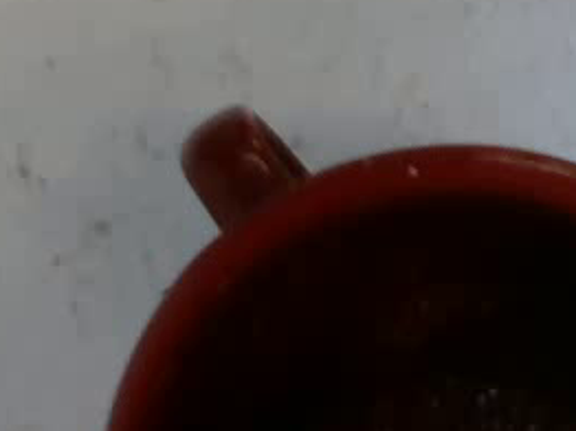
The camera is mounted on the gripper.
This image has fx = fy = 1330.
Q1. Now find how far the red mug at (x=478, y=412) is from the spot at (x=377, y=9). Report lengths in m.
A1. 0.087 m

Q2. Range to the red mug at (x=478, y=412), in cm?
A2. 25.7 cm

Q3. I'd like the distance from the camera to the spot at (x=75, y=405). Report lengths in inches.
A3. 11.2 in

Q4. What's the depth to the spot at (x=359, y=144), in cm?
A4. 27.7 cm

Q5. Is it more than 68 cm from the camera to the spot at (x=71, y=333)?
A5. no

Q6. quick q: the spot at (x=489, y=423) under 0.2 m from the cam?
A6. no

